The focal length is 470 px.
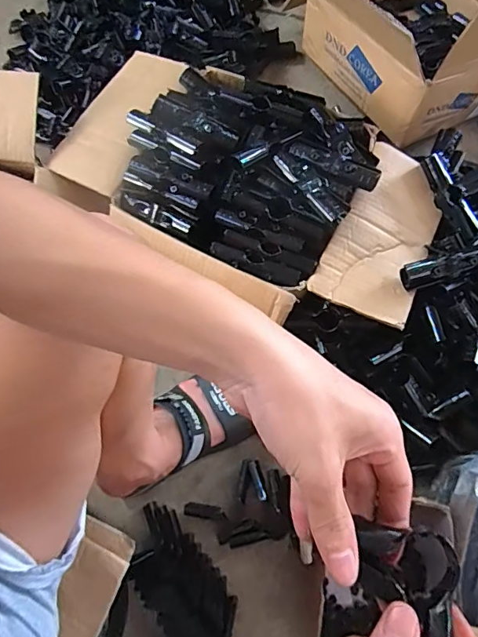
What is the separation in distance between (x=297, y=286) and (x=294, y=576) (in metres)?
0.38

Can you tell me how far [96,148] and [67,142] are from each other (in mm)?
55

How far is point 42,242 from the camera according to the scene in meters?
0.25

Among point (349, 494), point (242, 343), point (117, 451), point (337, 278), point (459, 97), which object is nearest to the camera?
point (242, 343)

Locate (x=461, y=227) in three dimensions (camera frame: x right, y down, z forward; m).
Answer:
(0.318, -0.132, 0.644)

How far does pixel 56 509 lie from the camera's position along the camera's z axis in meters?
0.46

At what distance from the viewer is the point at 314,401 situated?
0.816ft

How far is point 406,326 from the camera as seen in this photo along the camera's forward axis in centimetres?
62.6

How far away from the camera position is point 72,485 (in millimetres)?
440

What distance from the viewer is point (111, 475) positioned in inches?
23.81

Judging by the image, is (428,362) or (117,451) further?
(428,362)

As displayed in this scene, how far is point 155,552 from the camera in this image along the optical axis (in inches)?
26.49

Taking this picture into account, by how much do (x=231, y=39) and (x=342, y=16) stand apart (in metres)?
0.21

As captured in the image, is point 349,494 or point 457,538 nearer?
point 349,494

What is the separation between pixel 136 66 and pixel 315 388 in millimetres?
700

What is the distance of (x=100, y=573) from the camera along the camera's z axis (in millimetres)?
587

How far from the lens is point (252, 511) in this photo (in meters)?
0.68

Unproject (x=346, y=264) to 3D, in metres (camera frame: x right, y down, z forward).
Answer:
(0.149, -0.077, 0.639)

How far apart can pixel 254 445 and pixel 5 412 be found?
40.6 cm

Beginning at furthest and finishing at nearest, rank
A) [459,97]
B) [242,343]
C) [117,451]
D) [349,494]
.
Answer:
[459,97]
[117,451]
[349,494]
[242,343]

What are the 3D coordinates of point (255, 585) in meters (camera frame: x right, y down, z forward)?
(0.024, 0.343, 0.681)

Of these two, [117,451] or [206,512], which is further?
[206,512]

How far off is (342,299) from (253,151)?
9.41 inches
